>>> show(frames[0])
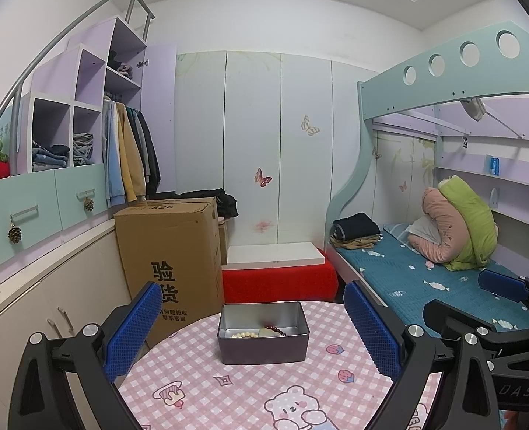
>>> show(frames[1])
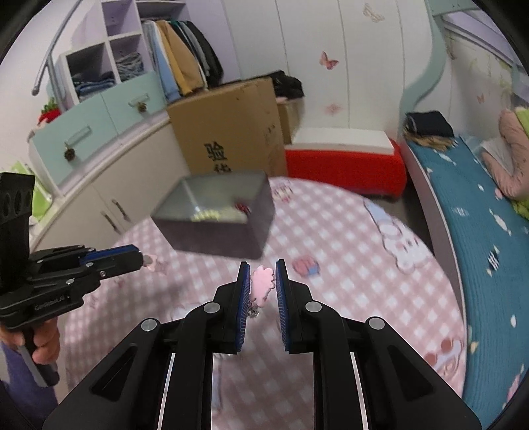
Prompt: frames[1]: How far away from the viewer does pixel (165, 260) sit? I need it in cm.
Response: 27.9 cm

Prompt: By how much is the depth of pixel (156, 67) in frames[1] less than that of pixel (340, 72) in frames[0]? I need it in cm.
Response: 71.1 cm

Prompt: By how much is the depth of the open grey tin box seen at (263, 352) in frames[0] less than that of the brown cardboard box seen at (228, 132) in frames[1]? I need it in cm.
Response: 50.4 cm

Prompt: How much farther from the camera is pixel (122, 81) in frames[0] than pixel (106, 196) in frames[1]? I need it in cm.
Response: 41.8 cm

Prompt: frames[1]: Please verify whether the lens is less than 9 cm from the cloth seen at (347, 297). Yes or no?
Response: no

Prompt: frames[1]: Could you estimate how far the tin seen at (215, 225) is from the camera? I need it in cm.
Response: 21.6 cm

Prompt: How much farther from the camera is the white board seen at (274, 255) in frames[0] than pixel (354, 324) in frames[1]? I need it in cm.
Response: 146.5 cm

